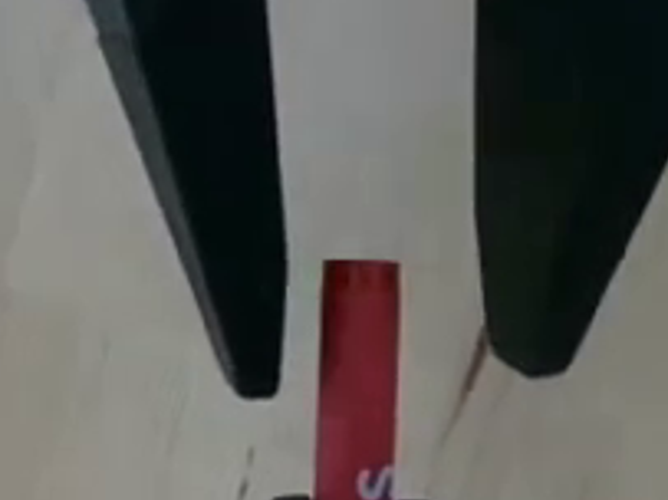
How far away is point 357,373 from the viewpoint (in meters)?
0.10

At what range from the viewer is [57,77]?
229 mm

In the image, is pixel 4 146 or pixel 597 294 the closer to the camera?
pixel 597 294

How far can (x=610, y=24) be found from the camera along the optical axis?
0.10 meters

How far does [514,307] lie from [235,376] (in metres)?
0.03

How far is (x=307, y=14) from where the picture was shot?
0.737 feet

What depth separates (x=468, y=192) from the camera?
210 mm

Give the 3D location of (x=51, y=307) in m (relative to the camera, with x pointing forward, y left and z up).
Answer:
(0.217, 0.059, -0.012)

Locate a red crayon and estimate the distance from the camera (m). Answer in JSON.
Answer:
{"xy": [357, 491], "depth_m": 0.097}

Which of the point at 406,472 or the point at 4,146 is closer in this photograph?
the point at 406,472

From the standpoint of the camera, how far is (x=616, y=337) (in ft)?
0.66

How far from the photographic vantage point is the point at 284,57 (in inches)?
8.78

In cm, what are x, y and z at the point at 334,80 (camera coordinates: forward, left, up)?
(22.0, 0.1, 3.3)

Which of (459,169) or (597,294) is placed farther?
(459,169)

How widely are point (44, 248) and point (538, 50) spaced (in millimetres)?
140

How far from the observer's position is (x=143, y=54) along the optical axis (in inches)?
3.37

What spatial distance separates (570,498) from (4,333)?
11.7 cm

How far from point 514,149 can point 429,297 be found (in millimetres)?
99
